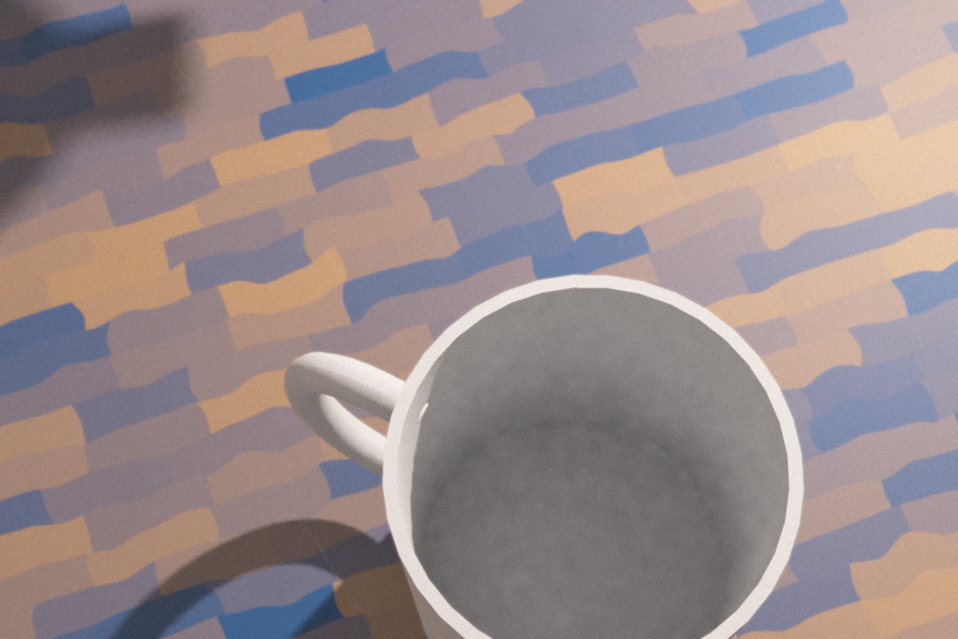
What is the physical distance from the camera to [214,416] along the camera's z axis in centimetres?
43.9

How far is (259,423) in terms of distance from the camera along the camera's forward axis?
0.438 m

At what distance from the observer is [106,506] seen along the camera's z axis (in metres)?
0.430

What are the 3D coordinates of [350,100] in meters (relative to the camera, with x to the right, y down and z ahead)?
(-0.040, -0.069, 0.475)

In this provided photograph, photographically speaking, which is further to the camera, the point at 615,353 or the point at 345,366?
the point at 615,353

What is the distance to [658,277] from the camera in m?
0.452

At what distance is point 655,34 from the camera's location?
1.578ft

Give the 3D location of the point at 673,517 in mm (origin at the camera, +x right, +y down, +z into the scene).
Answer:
(54, 55, 422)

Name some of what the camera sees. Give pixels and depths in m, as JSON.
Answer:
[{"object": "mug", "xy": [575, 465], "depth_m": 0.428}]

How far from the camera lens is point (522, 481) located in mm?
427

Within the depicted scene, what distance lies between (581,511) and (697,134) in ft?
0.414

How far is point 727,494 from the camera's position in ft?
1.302

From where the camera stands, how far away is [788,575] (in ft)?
1.378

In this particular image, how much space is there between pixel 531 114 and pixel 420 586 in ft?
0.656

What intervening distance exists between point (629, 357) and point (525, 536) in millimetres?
72

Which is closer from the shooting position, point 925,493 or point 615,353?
point 615,353

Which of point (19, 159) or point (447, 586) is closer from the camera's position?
point (447, 586)

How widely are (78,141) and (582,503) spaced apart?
194 millimetres
